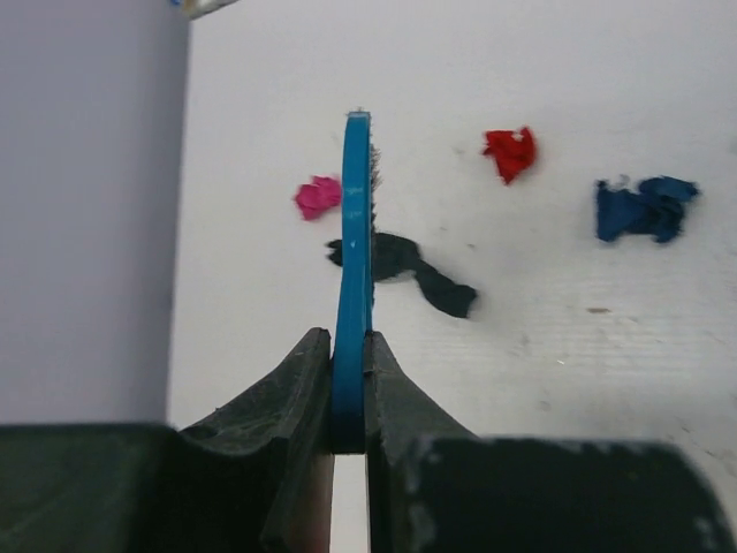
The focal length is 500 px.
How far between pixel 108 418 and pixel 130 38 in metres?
0.404

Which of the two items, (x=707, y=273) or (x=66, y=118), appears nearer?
(x=707, y=273)

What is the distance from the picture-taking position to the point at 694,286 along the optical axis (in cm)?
30.2

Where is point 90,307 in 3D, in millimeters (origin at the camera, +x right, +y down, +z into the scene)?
(-266, 29, 472)

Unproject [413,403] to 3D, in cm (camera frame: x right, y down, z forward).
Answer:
(0.8, 2.2, 8.6)

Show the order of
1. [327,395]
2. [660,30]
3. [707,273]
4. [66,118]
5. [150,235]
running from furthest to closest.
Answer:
[150,235] → [66,118] → [660,30] → [707,273] → [327,395]

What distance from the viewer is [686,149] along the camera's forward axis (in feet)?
1.038

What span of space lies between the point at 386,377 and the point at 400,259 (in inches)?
11.35

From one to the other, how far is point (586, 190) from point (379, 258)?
158 millimetres

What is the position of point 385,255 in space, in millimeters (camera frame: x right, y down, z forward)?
(13, -17, 395)

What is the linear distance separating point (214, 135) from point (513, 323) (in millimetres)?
362

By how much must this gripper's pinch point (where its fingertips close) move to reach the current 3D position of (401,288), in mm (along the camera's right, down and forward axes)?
(32, -9, 243)

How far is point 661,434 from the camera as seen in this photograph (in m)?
0.296

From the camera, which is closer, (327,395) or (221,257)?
(327,395)

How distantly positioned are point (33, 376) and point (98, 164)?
0.695ft

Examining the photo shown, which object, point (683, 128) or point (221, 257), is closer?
point (683, 128)

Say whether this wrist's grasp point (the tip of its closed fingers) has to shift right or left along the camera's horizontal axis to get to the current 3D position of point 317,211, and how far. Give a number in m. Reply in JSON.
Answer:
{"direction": "left", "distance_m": 0.037}

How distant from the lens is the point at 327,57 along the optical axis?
468mm

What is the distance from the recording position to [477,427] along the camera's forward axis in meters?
0.347

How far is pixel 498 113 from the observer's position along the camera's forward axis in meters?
0.380

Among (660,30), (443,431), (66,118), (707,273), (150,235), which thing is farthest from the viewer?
(150,235)

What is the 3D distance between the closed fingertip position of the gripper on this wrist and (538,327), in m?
0.227

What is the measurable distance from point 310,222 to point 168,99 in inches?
10.90

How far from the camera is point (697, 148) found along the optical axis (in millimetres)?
314

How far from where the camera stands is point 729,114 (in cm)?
30.9

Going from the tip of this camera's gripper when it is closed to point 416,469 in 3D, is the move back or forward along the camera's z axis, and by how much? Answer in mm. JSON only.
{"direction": "back", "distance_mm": 117}

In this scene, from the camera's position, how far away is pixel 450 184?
1.274 feet
